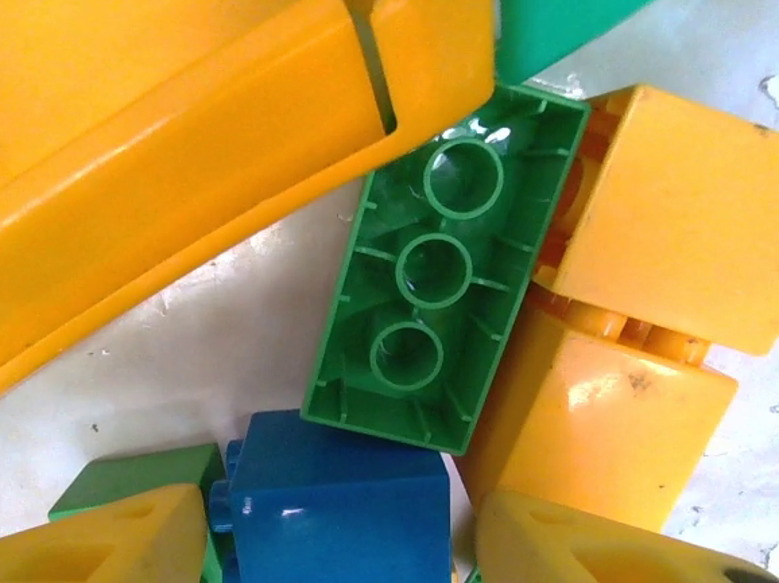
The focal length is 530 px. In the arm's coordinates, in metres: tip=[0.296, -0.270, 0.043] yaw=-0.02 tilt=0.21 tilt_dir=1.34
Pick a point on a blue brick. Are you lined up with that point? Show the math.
Blue brick: pixel (336, 520)
Spot straight below the gripper: (343, 514)
Error right in the picture ≈ -0.001 m
Error up in the picture ≈ -0.001 m
Picture right, in the arm's axes = (cos(yaw), sin(yaw)) = (cos(-0.02), sin(-0.02)) = (1.000, -0.020)
Picture up, in the arm's axes = (-sin(yaw), cos(yaw)) = (0.020, 1.000)
Move = error right × picture right + error up × picture up = -0.001 × (1.000, -0.020) + (-0.001) × (0.020, 1.000) = (-0.001, -0.001) m
Goal = tip + move = (0.296, -0.270) + (-0.001, -0.001) = (0.295, -0.271) m
Length of the move = √((-0.001)² + (-0.001)²) = 0.001 m
Lined up (within 0.02 m)? 0.001 < 0.02, so yes
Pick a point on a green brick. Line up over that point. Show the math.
Green brick: pixel (449, 269)
Spot straight below the gripper: (343, 514)
Error right in the picture ≈ 0.019 m
Error up in the picture ≈ 0.042 m
Picture right, in the arm's axes = (cos(yaw), sin(yaw)) = (cos(-0.02), sin(-0.02)) = (1.000, -0.020)
Picture up, in the arm's axes = (-sin(yaw), cos(yaw)) = (0.020, 1.000)
Move = error right × picture right + error up × picture up = 0.019 × (1.000, -0.020) + 0.042 × (0.020, 1.000) = (0.020, 0.042) m
Goal = tip + move = (0.296, -0.270) + (0.020, 0.042) = (0.316, -0.228) m
Length of the move = √(0.020² + 0.042²) = 0.047 m
Lined up before the move (within 0.02 m)? 0.047 ≥ 0.02, so no
